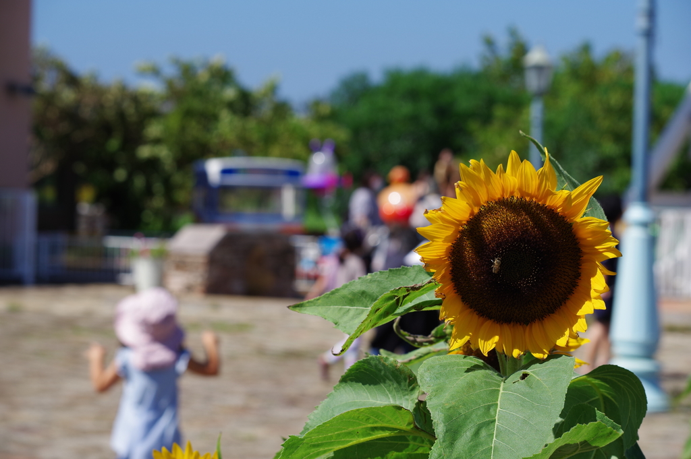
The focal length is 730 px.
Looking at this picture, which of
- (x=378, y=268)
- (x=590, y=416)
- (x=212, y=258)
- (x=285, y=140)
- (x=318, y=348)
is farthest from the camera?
(x=285, y=140)

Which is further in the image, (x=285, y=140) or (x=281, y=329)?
(x=285, y=140)

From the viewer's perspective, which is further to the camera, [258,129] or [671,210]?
[258,129]

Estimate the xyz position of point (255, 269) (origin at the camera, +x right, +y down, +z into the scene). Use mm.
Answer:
(-2081, 935, 16750)

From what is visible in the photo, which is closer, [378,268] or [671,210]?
[378,268]

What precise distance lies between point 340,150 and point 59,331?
28859 mm

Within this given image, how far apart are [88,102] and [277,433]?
22.7m

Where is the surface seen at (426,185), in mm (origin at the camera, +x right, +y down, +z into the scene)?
(1176, -644, 10484)

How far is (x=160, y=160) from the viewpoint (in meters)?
27.7

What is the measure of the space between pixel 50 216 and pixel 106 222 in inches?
154

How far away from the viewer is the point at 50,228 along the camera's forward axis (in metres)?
25.1

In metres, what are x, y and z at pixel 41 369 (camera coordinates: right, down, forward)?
(-3.38, 1.56, 8.07)

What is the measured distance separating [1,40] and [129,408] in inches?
680

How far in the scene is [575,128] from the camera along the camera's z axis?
104ft

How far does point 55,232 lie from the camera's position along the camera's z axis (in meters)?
24.9

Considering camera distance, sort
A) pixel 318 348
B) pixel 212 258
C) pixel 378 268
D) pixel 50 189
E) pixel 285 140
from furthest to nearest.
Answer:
pixel 285 140
pixel 50 189
pixel 212 258
pixel 318 348
pixel 378 268

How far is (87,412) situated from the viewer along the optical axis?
20.9ft

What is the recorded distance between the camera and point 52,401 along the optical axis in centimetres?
673

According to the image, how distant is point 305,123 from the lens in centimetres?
3909

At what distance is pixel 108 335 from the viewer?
34.9 ft

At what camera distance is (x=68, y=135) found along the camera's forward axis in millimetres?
25547

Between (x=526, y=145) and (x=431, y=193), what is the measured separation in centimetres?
2019

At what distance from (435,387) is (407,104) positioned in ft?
170
